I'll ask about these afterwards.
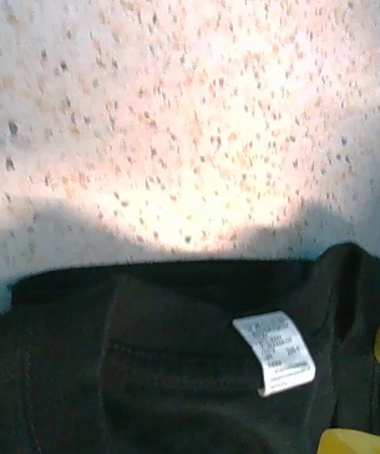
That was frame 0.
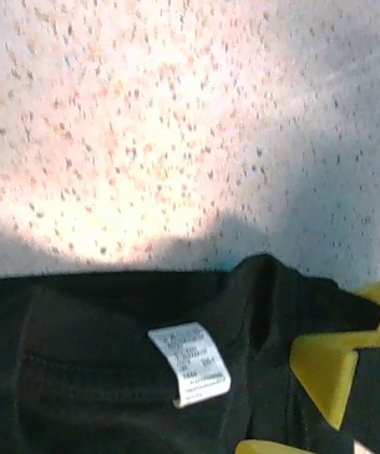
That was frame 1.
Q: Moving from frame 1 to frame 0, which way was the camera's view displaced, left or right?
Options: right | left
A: left
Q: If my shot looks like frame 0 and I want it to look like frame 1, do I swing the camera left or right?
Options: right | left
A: right
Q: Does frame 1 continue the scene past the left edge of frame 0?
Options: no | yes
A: no
